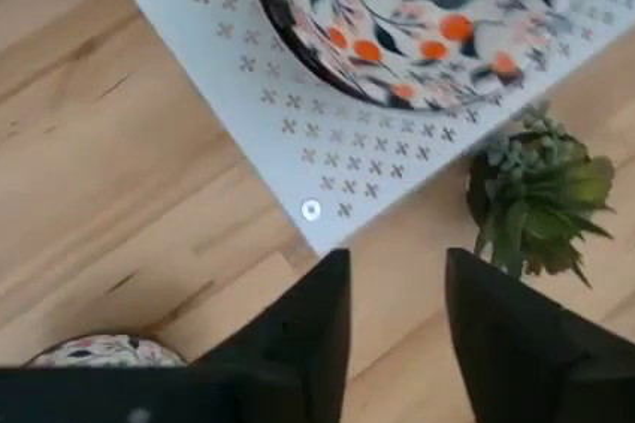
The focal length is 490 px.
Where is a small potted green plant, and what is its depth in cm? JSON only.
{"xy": [538, 192], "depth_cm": 33.3}
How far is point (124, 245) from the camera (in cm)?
33.6
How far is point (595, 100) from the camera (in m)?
0.443
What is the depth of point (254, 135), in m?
0.217
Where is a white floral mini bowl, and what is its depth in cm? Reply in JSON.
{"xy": [416, 0], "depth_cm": 20.6}
